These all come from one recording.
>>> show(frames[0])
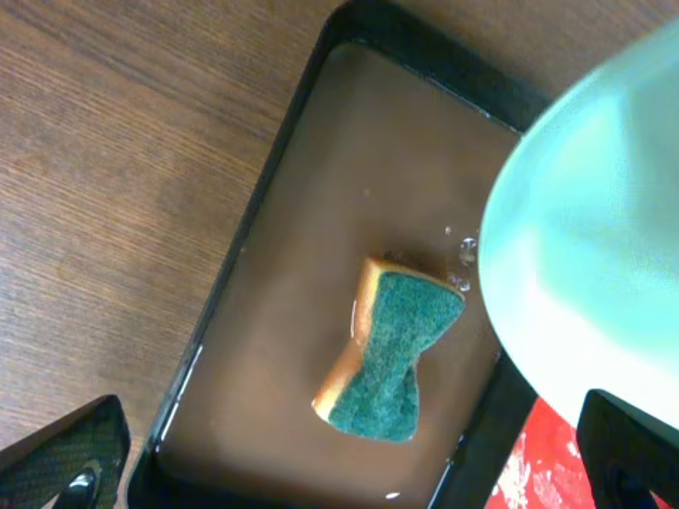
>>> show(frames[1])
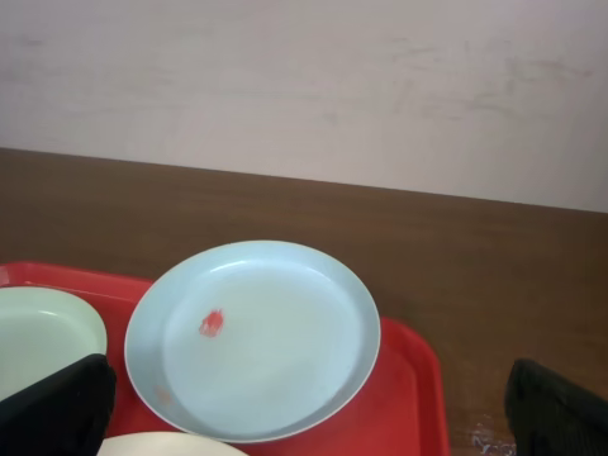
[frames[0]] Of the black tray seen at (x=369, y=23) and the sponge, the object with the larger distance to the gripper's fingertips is the black tray.
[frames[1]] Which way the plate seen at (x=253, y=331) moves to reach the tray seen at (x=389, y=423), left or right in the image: right.
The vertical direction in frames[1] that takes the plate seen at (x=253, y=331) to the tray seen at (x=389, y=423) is down.
